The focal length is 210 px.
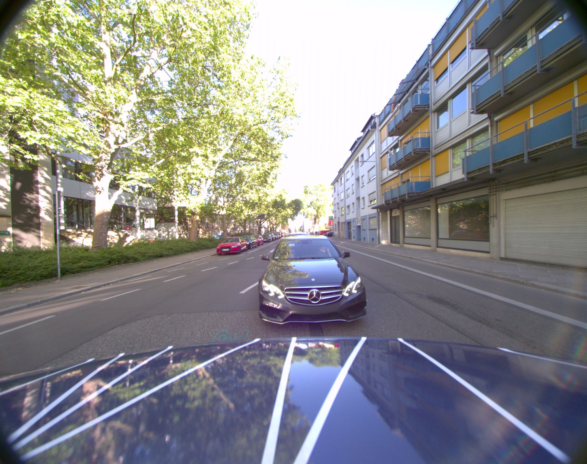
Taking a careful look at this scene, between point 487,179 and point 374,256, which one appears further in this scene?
point 374,256

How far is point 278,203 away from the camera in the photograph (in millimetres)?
37453

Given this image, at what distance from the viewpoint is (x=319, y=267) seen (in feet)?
13.8

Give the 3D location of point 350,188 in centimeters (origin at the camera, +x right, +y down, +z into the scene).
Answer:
(899, -741, 3337)

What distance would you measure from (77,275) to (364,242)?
24908mm

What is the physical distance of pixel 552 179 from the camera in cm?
694

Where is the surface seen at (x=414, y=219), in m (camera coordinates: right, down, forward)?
(9.77, -1.16, 16.75)

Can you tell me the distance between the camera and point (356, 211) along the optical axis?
2996 cm

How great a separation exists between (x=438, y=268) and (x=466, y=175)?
4092 millimetres

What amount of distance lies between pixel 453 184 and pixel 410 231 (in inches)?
283

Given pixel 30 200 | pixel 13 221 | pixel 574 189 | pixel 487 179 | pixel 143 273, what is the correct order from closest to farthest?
pixel 574 189, pixel 487 179, pixel 143 273, pixel 13 221, pixel 30 200

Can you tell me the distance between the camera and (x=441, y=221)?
12.8m

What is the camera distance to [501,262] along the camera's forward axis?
8.81m

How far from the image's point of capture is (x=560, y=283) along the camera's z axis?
5.77 m

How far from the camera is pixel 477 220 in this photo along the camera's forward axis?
16.7 metres

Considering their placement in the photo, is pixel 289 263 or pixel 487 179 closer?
pixel 289 263

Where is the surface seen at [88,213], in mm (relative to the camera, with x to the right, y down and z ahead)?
(-22773, -2255, 22728)

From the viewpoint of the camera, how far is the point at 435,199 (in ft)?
41.9

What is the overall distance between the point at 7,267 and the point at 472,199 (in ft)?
61.2

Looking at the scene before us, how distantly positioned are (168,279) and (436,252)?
14699 mm

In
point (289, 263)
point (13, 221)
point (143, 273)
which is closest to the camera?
point (289, 263)

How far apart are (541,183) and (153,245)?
66.4 ft

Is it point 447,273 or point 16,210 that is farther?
point 16,210
